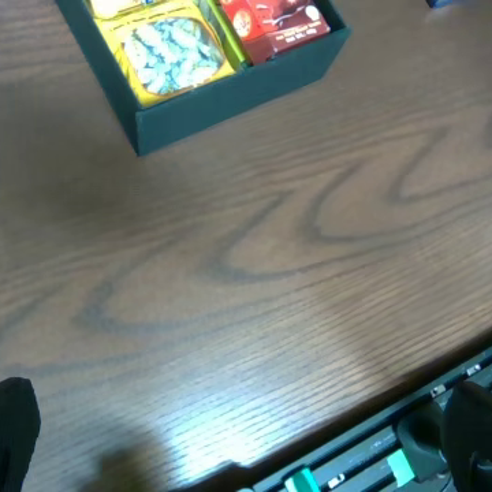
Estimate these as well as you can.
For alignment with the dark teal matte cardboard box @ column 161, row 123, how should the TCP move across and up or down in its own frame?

left by 0.061 m; up by 0.004 m

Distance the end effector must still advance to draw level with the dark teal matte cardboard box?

roughly 0.297 m

